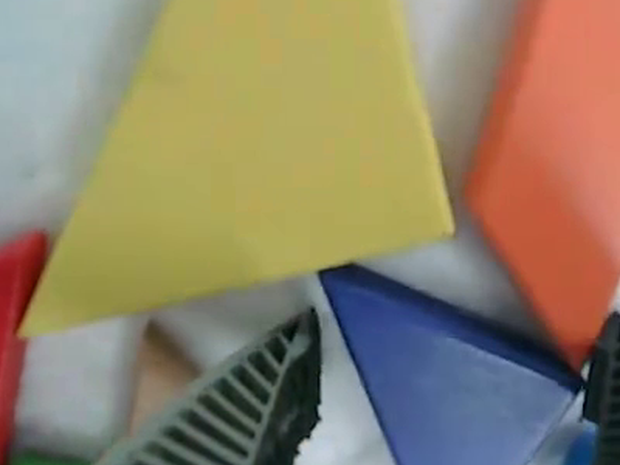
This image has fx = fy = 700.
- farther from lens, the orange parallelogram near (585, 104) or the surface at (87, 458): surface at (87, 458)
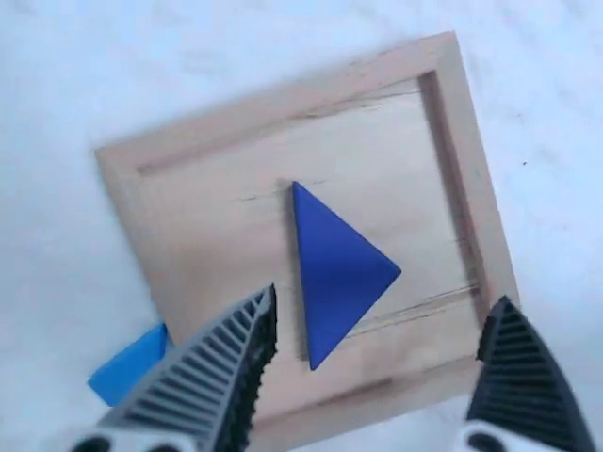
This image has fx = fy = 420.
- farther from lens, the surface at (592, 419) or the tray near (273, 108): surface at (592, 419)
